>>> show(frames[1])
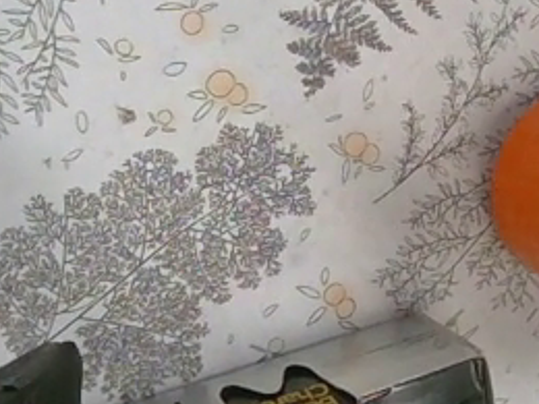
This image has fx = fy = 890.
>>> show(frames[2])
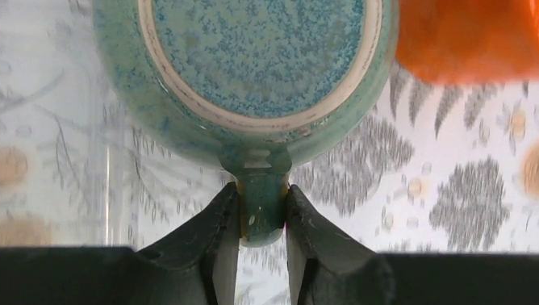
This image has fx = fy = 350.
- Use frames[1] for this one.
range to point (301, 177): 351 mm
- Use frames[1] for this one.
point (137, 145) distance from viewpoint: 330 mm
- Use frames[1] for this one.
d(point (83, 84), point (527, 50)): 186 mm
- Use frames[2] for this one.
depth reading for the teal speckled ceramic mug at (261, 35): 100 mm
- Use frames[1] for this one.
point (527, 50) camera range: 378 mm
